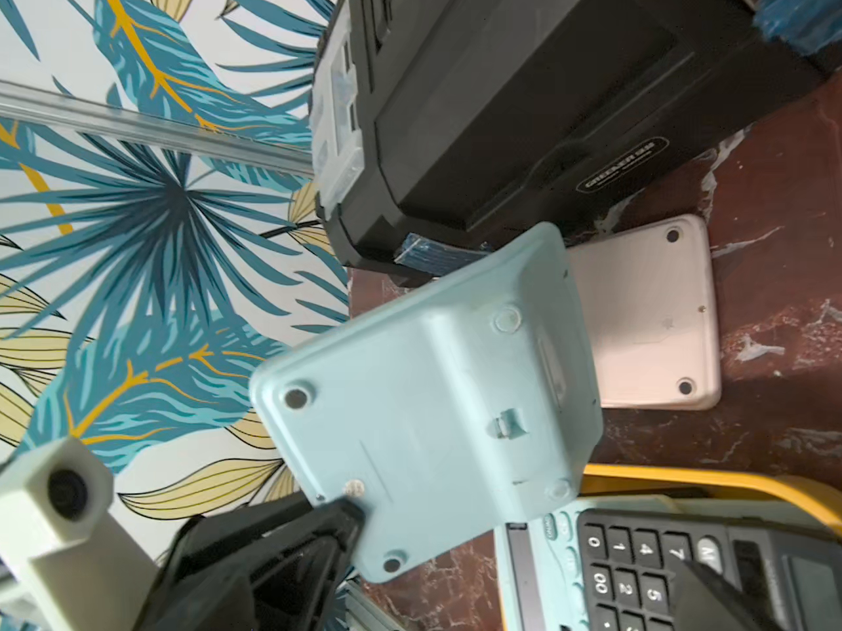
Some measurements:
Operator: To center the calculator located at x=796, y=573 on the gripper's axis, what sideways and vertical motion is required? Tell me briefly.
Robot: Shift 0.143 meters to the right and 0.083 meters down.
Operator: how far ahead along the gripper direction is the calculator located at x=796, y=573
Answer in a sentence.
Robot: Counting only the direction the gripper points, the calculator located at x=796, y=573 is ahead of the jaw tips by 0.065 meters.
